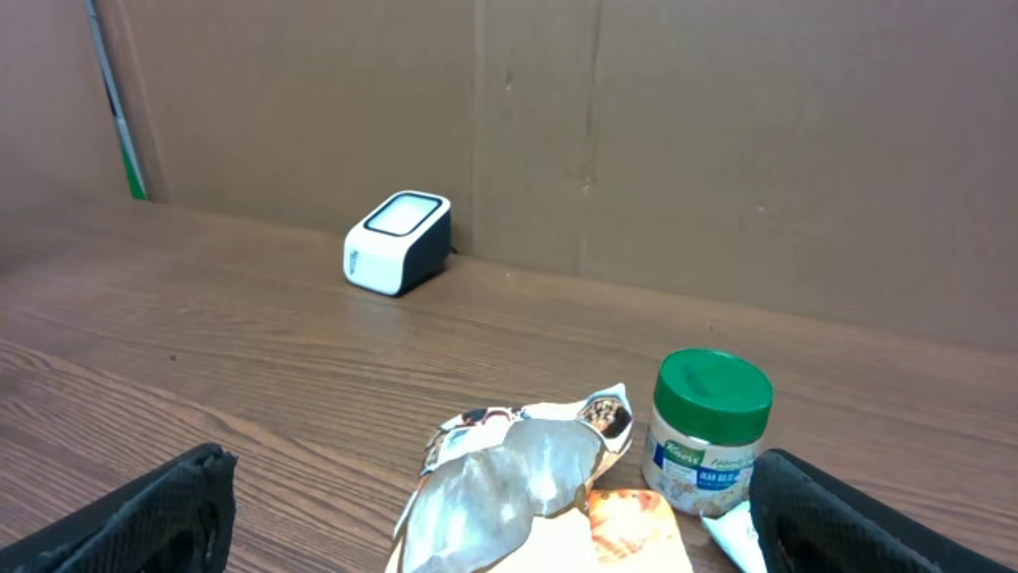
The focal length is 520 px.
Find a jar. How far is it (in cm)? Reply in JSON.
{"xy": [711, 392], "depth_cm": 29.6}
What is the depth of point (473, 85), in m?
0.618
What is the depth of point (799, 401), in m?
0.424
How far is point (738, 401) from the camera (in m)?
0.287
